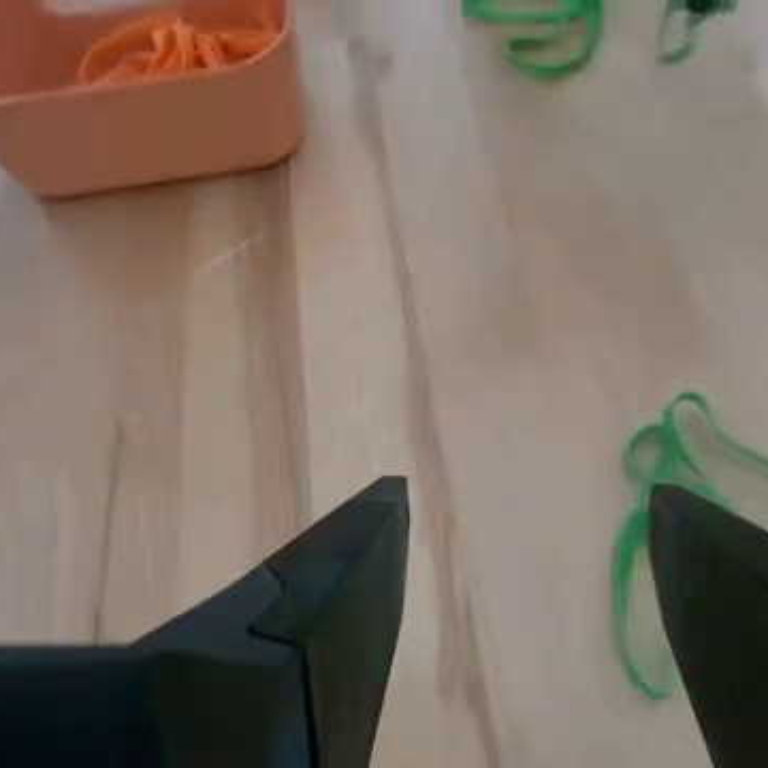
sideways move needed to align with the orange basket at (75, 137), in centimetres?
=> left by 17.6 cm
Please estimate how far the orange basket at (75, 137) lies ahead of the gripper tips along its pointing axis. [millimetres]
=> 210 mm
